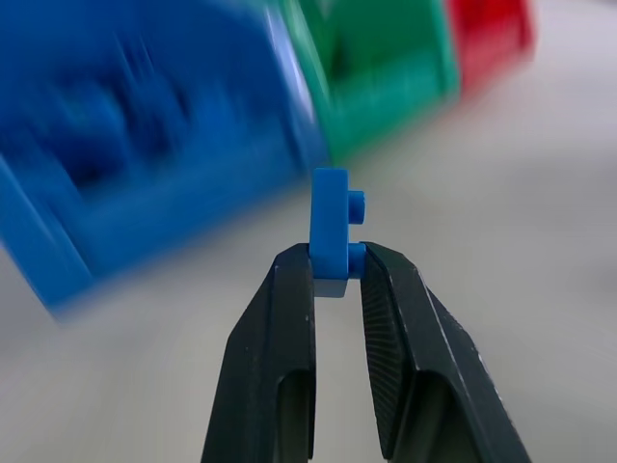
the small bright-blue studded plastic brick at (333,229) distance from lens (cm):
9.4
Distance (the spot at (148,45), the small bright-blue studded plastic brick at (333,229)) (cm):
18.5
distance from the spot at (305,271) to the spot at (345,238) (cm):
1.8
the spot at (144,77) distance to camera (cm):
21.3
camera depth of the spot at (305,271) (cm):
7.9
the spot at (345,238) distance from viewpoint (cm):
9.3
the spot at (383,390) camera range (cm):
7.0
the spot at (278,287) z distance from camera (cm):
7.4
